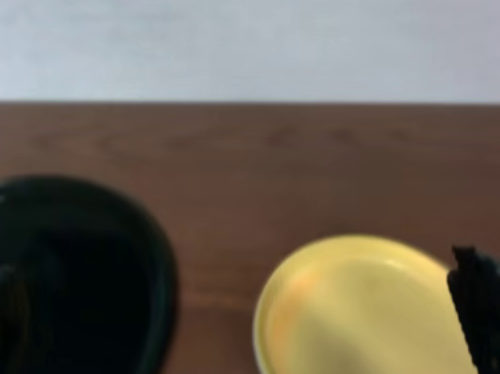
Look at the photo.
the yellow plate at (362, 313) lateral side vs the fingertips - Right
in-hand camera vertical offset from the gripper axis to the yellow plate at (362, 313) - 8.9 inches down
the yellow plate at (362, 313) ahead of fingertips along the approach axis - 8.1 inches
